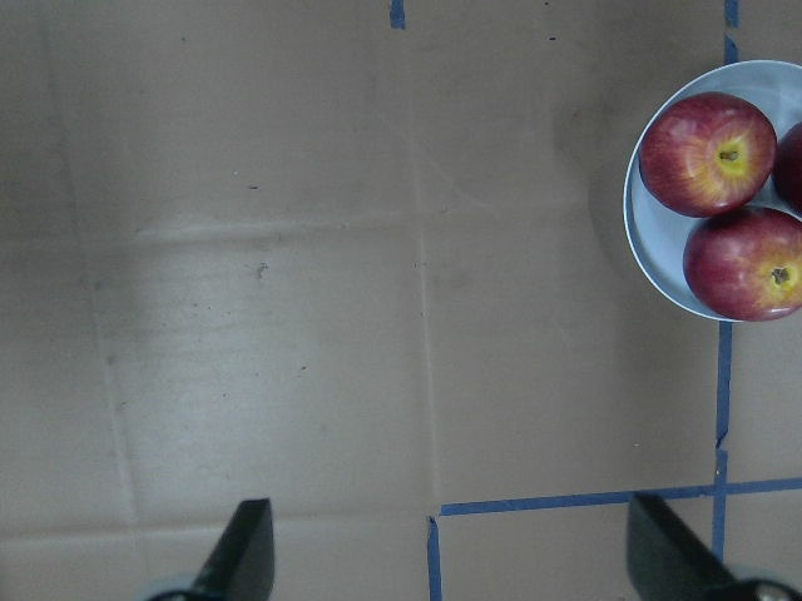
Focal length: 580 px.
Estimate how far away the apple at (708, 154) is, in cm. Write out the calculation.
Actual size ≈ 7.6 cm
Edges: (664, 110), (751, 197)
Size in the image = √((751 - 664)² + (197 - 110)²) = 123 px
Depth = focal length × actual size / size in the image = 580 × 7.6 / 123 = 35.8 cm
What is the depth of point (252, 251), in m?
0.43
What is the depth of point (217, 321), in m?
0.44
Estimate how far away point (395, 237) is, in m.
0.43
